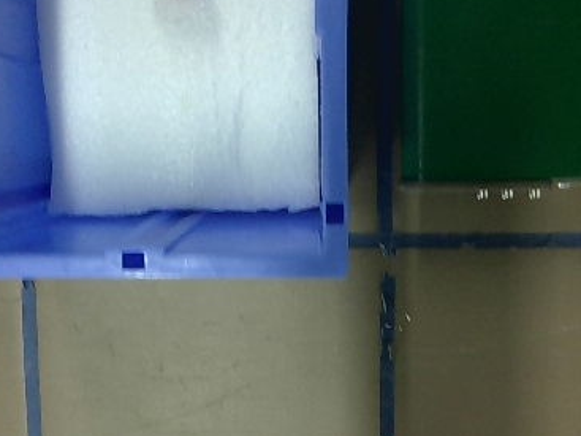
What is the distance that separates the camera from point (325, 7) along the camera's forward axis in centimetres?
33.1

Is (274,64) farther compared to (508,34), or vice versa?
(274,64)

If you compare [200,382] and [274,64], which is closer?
[274,64]

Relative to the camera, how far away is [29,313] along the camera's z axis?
494mm

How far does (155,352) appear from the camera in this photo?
49.4 centimetres

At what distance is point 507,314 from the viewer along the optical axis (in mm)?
481

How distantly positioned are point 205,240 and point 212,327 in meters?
0.122

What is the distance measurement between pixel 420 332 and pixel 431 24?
7.93 inches

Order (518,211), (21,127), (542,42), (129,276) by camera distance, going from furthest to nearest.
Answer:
(518,211) > (21,127) > (542,42) > (129,276)

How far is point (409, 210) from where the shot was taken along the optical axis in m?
0.474

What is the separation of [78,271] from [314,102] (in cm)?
17.6

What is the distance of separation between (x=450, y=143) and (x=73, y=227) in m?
0.220

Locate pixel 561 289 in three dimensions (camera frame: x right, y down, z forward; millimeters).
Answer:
(175, 46, 477)

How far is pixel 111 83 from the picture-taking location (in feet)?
1.453

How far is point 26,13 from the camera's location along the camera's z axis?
42.9 centimetres

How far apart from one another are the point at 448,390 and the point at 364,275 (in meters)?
0.096

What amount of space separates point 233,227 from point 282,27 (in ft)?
0.403

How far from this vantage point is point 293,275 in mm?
339

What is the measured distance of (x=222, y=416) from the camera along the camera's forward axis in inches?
19.57

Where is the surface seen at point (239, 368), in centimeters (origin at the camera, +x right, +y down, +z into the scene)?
(-3.4, 10.1, 49.2)

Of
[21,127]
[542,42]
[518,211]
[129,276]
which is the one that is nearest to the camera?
[129,276]

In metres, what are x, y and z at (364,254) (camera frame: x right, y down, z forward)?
(0.048, 0.024, 0.479)
